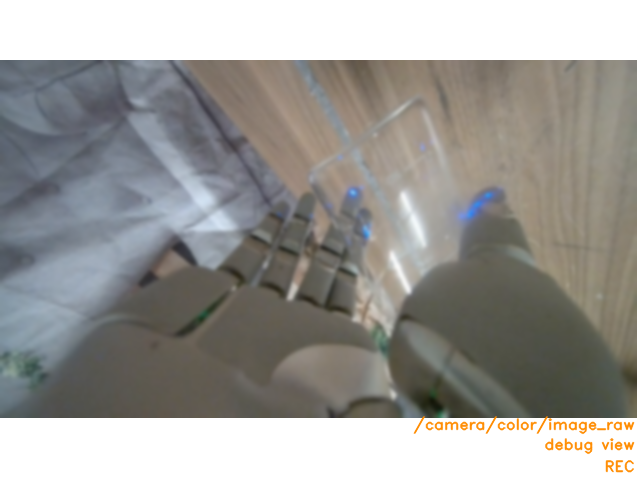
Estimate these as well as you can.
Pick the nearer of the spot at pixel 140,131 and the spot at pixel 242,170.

The spot at pixel 140,131 sits closer.

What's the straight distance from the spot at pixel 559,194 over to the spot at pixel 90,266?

21.6 inches

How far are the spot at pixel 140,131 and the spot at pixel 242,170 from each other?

Around 6.1 inches.

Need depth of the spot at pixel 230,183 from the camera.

Maybe 16.8 inches.

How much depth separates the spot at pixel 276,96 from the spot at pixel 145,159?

The gap is 2.3 inches.

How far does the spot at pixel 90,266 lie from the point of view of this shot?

The camera is 12.7 inches from the spot at pixel 90,266.

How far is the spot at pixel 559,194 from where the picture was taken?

The camera is 6.7 inches from the spot at pixel 559,194.

